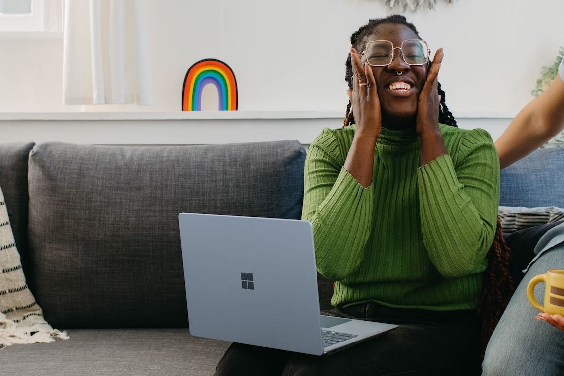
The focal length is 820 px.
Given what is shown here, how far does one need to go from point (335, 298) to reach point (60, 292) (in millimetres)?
733

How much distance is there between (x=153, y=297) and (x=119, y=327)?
0.13 metres

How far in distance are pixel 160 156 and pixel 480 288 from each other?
89cm

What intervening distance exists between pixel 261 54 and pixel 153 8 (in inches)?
14.6

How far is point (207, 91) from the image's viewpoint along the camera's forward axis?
262cm

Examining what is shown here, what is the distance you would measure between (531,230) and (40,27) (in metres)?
1.73

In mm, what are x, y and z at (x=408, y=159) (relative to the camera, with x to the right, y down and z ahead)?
(268, -60, 1711)

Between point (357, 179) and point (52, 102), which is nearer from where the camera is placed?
point (357, 179)

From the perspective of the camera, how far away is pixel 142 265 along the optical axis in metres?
2.03

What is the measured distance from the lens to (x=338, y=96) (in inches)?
104

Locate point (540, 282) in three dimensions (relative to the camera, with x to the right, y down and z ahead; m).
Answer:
(0.45, 0.17, 1.42)

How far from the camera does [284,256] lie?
53.4 inches

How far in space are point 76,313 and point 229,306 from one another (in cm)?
72

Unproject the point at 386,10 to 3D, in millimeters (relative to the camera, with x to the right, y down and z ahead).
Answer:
(339, -574, 2621)

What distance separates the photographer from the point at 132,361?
176 centimetres

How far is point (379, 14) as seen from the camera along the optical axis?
2.64 m

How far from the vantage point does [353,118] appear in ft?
6.22

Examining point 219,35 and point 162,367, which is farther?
point 219,35

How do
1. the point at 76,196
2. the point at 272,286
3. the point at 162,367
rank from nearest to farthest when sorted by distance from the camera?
1. the point at 272,286
2. the point at 162,367
3. the point at 76,196

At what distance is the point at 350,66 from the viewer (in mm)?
1914

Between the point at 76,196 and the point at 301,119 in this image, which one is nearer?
the point at 76,196

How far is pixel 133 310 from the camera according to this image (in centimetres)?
204

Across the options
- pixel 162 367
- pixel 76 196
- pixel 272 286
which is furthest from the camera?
pixel 76 196
